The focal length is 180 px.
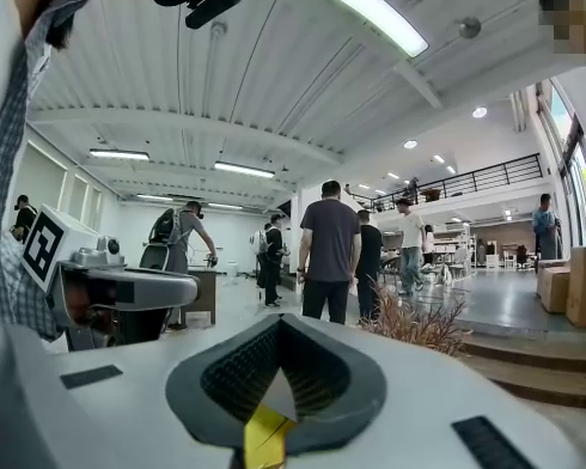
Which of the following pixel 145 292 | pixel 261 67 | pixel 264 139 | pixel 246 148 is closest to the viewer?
pixel 145 292

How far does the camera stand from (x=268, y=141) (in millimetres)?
2464

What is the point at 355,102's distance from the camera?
179.8 cm

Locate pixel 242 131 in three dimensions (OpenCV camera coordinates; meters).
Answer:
(-0.688, -1.438, 2.258)

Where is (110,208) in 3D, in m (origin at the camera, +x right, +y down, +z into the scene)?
(-5.502, -0.773, 3.988)

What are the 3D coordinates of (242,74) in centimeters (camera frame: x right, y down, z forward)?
(-47.9, -159.7, 142.1)

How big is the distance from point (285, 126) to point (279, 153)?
80.0 centimetres

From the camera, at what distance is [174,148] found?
2.678 metres

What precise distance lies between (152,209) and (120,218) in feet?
3.686

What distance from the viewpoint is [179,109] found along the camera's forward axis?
1.779 metres

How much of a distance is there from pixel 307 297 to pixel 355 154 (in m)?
2.415

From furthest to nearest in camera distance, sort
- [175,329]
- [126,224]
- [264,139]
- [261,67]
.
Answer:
[126,224]
[264,139]
[175,329]
[261,67]

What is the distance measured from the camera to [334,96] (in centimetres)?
173.9

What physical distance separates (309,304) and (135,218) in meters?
5.945

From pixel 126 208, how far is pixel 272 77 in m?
5.769

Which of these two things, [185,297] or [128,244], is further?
[128,244]

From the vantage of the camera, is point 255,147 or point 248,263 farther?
point 248,263

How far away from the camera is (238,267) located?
16.125 ft

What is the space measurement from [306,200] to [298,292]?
208.8cm

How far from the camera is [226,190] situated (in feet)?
15.305

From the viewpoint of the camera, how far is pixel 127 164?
287.9 centimetres

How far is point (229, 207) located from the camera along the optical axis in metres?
4.851

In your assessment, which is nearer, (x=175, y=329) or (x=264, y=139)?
(x=175, y=329)
